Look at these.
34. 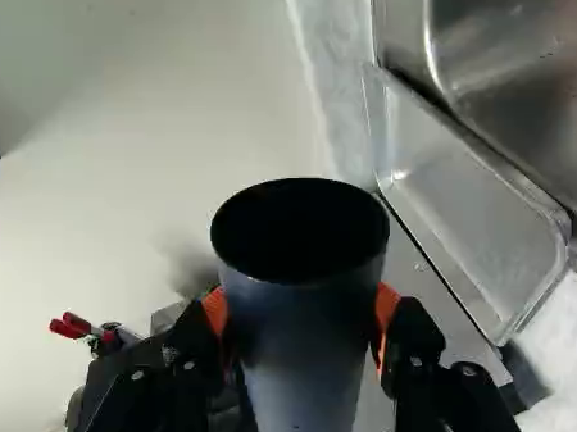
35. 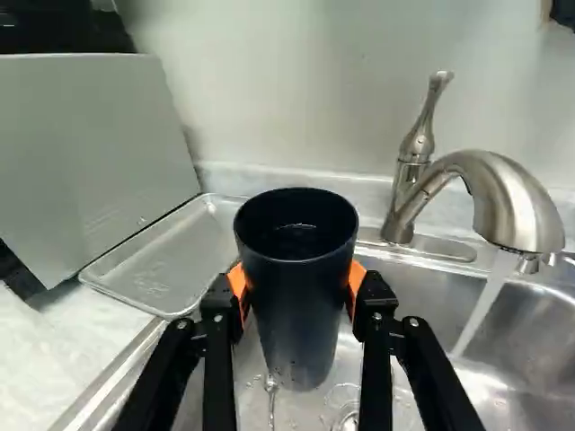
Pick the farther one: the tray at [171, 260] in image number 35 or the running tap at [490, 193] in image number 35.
The tray
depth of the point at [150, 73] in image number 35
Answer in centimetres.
About 39.8 cm
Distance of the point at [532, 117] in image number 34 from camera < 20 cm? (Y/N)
N
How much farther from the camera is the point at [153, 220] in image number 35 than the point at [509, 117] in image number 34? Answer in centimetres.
17.2 cm
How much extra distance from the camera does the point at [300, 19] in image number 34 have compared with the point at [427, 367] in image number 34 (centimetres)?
About 26.7 cm
